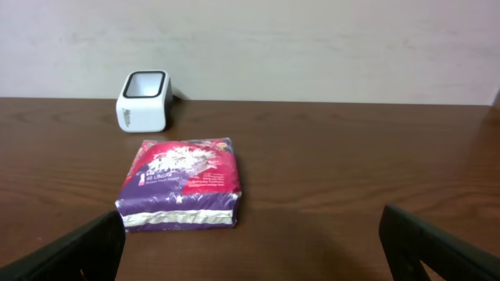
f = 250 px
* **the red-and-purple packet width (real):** 12.7 cm.
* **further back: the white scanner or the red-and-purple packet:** The white scanner.
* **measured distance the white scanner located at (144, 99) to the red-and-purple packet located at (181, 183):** 25.4 cm.
